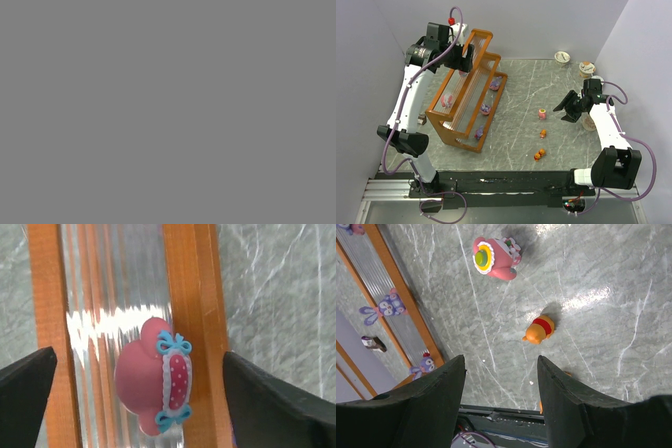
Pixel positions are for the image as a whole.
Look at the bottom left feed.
(1) Is the rail at (x=187, y=246) left or right of the gripper, and by how much, in metres?
Solution: 0.028 meters to the right
(2) How far do I shift left or right to line up with the pink toy at (x=156, y=377), in metres?
Solution: 0.009 meters to the right
(3) How far ahead of your fingertips is the rail at (x=187, y=246), counting only the way the gripper faces, in metres?
Solution: 0.076 meters
